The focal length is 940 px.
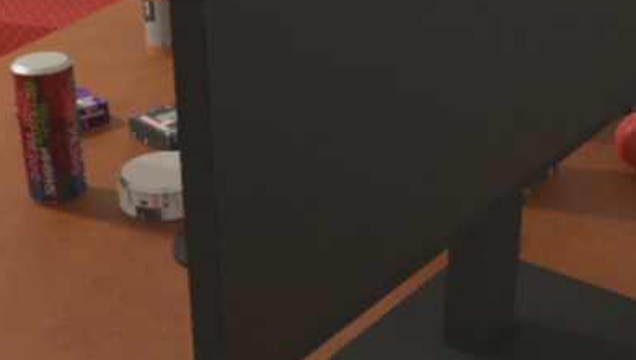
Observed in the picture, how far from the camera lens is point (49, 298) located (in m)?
0.728

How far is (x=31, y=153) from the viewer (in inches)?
33.21

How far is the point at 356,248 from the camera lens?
0.461 metres

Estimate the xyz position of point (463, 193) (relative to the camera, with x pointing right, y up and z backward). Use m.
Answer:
(0.084, -0.007, -0.540)

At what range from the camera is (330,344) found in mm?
673

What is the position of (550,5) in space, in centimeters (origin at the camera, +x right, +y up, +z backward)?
(14.1, 10.6, -56.6)

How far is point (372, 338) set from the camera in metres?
0.663

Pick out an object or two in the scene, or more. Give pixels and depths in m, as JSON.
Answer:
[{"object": "can", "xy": [152, 188], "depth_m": 0.822}]

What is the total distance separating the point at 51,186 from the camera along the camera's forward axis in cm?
85.5

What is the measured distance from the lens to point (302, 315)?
43.9 cm

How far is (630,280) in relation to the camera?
746 millimetres
